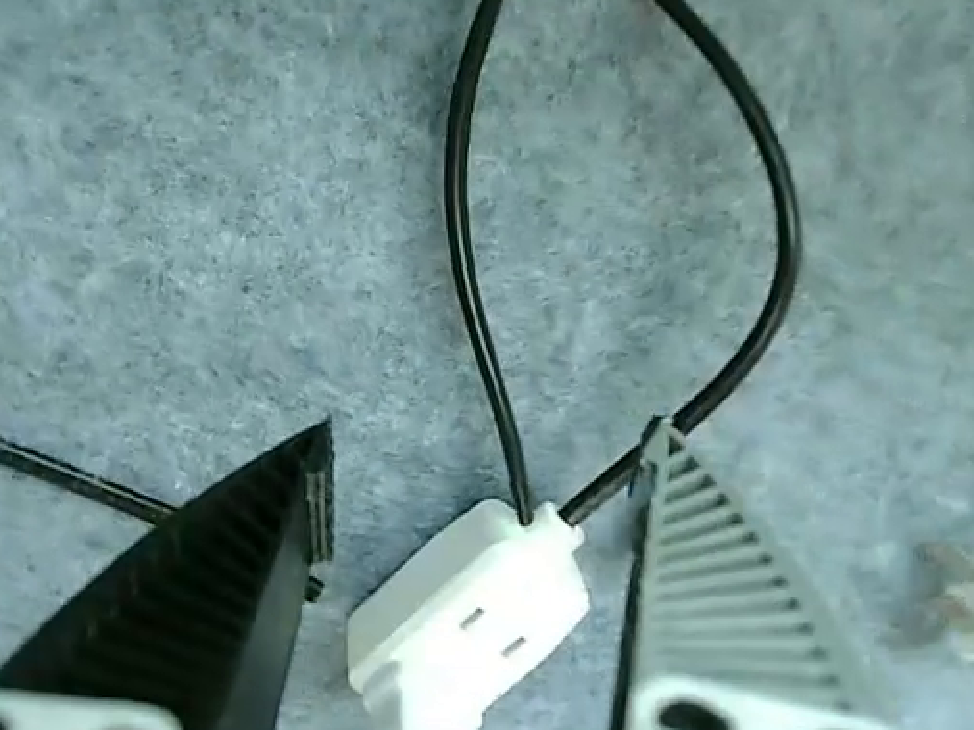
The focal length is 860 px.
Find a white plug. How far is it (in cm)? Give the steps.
Pixel: (479, 608)
Edge pixels: (388, 581), (521, 678)
Size in the image = sqrt((521 - 388)**2 + (678 - 581)**2) = 165 px
Actual size ~ 3.6 cm
Distance = focal length * actual size / size in the image = 860 * 3.6 / 165 = 18.8 cm
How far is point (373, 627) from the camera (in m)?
0.197
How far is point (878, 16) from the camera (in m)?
0.172
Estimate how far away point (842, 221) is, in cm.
18.3
